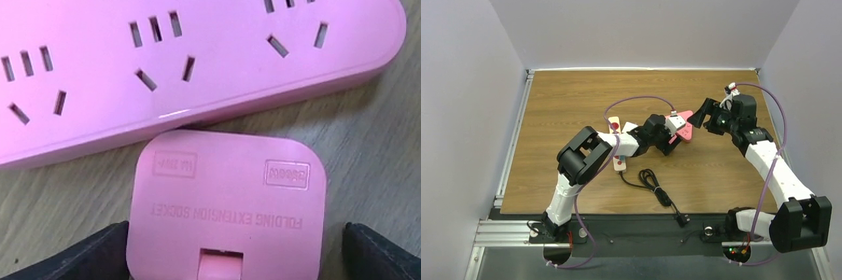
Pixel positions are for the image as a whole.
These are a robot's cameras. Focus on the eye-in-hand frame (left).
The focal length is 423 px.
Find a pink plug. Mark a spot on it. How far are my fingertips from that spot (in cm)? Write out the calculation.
Where the fingertips would meet: pixel (237, 230), depth ≈ 14.9 cm
Pink plug: pixel (225, 216), depth ≈ 13.8 cm
Ahead = object depth − fingertip depth = 13.8 − 14.9 = -1.1 cm
Right of the fingertips ≈ -0.3 cm
Down from the fingertips ≈ -0.6 cm
Straight-line distance = √(ahead² + right² + down²) = √((-1.1)² + (-0.3)² + (-0.6)²) = 1.3 cm
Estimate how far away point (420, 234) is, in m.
0.151
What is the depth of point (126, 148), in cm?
16.0
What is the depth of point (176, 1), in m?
0.127
